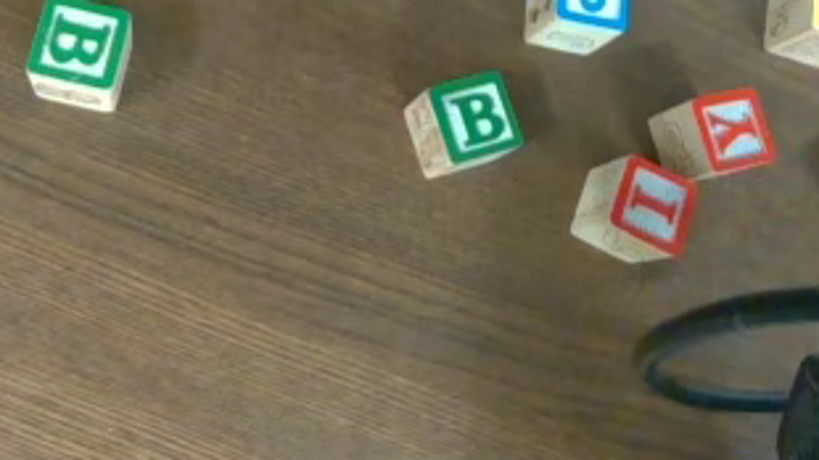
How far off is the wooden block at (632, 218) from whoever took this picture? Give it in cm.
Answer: 31.9 cm
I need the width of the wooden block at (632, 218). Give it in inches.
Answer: 1.6 in
